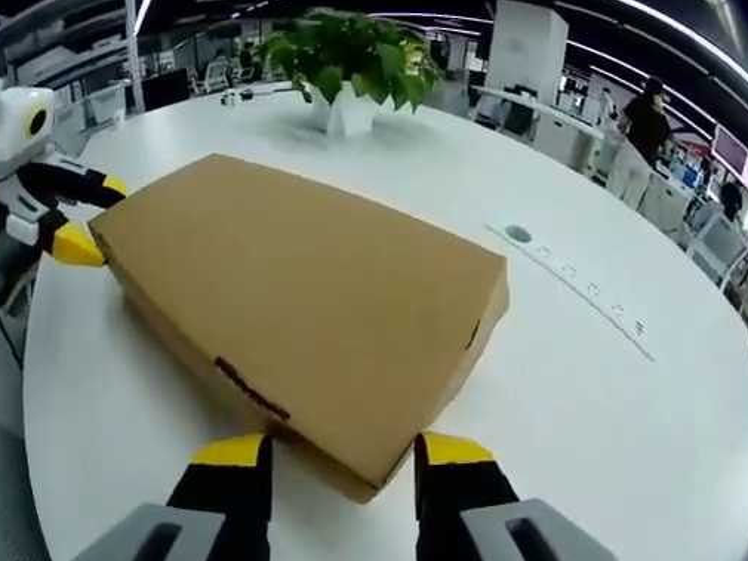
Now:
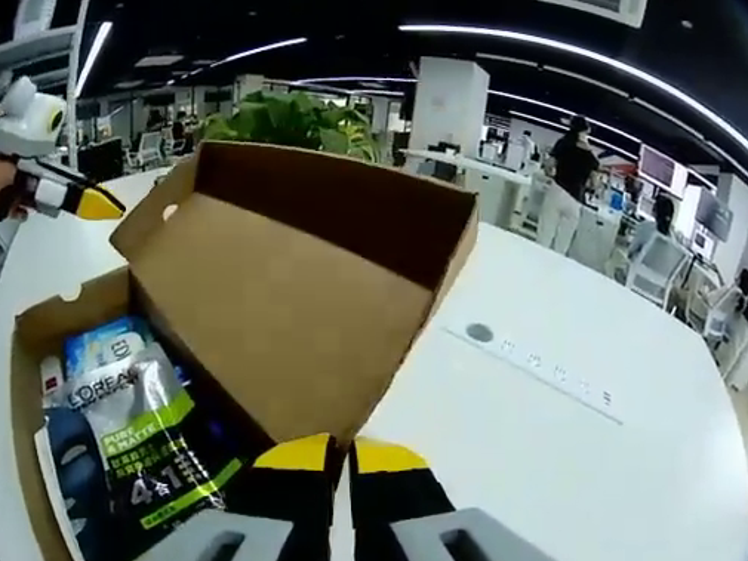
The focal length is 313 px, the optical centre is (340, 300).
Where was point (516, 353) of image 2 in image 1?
[552, 259]
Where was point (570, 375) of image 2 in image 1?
[605, 294]
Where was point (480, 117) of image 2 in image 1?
[558, 67]
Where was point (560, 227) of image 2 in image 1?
[629, 186]
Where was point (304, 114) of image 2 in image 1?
[363, 31]
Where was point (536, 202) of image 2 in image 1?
[608, 157]
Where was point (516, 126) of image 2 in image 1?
[595, 82]
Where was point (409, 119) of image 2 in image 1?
[486, 59]
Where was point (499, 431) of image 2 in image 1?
[522, 317]
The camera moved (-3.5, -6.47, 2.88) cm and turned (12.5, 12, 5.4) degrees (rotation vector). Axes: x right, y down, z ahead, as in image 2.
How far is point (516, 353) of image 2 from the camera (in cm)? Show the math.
Match in image 1: (552, 259)
Lens distortion: too large to triangulate
Estimated depth: about 35.7 cm
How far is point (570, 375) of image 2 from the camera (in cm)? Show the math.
Match in image 1: (605, 294)
Lens distortion: too large to triangulate
Estimated depth: about 32.2 cm
